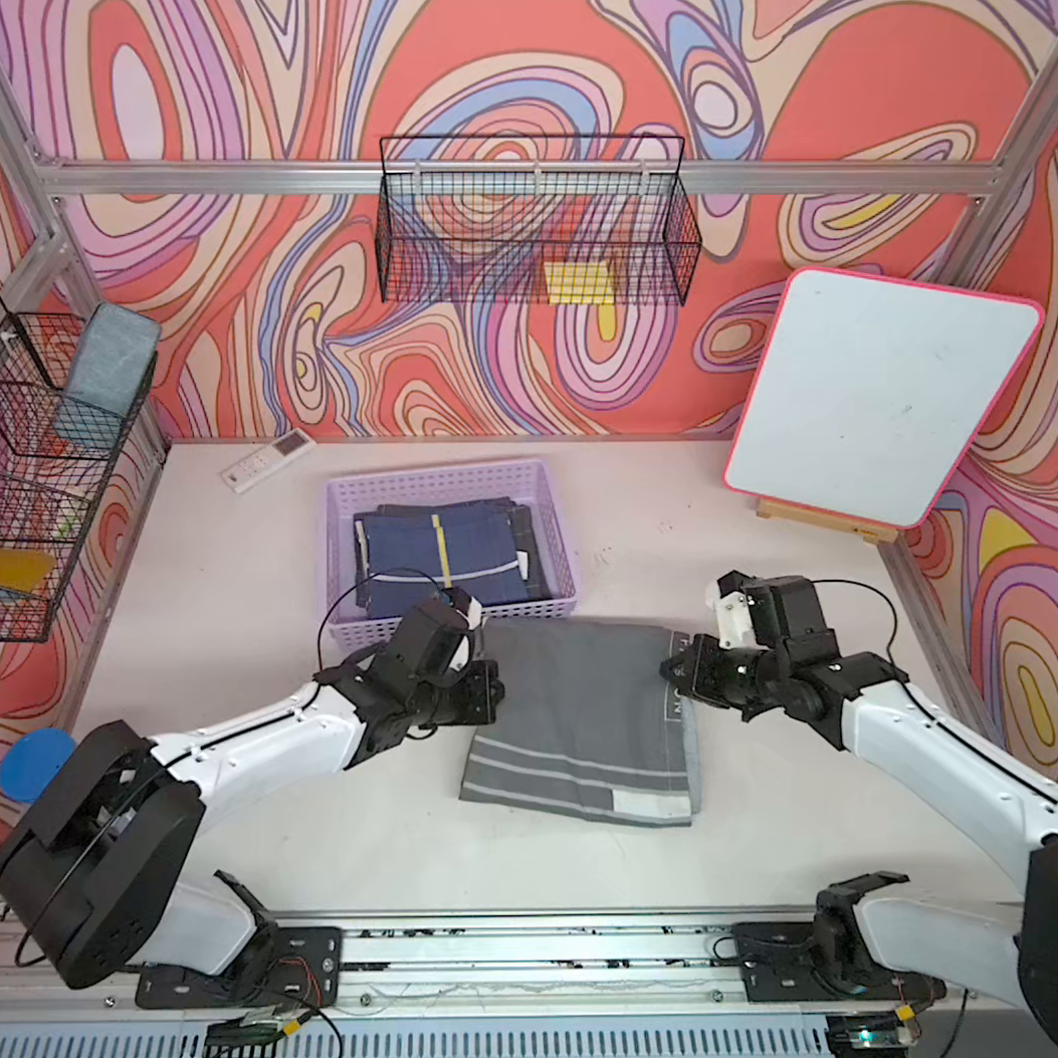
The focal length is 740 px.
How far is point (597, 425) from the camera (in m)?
1.256
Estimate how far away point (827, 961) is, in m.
0.693
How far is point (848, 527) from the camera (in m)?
1.056
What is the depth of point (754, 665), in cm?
73.7
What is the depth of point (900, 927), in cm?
60.0
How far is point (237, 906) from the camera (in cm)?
63.0
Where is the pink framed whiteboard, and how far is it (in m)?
(868, 436), 0.985 m
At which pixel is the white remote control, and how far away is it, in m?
(284, 451), 1.191 m
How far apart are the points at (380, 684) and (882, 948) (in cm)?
48.6
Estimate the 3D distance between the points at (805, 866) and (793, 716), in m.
0.303
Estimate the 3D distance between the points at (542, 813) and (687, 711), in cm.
20.2
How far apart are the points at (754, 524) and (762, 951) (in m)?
0.579
